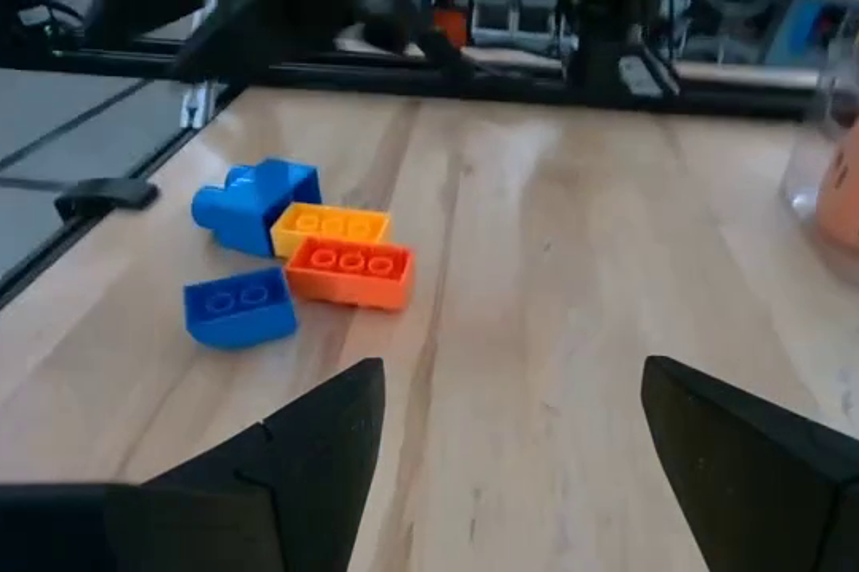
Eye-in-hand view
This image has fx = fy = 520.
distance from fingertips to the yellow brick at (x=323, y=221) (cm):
22.9
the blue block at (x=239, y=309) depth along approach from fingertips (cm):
13.9
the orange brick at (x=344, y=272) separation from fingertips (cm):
18.6
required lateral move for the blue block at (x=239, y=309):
left
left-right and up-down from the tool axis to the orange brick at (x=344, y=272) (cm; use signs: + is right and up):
(-7.4, -3.3)
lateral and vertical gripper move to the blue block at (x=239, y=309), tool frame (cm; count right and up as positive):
(-12.1, -4.2)
